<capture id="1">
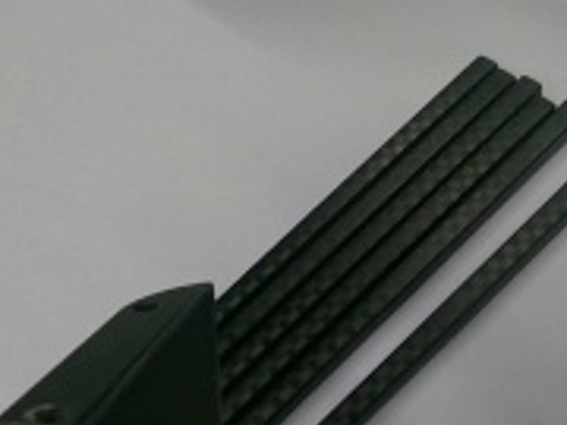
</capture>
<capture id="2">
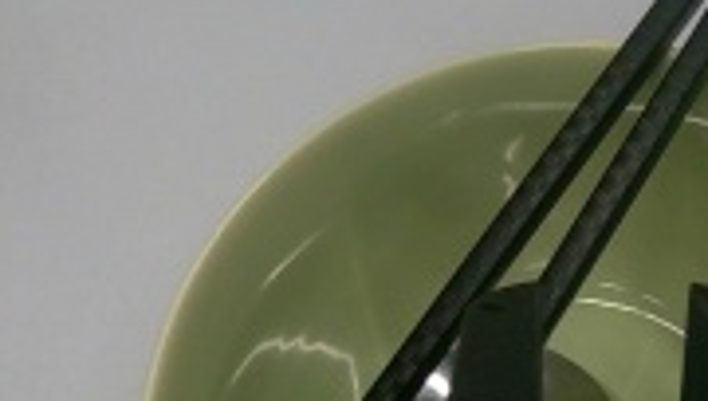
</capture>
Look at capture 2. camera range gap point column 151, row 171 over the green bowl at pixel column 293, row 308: 10 cm.
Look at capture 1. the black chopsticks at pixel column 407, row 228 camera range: 15 cm.
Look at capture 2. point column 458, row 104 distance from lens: 16 cm.
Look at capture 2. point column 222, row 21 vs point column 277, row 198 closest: Point column 277, row 198.
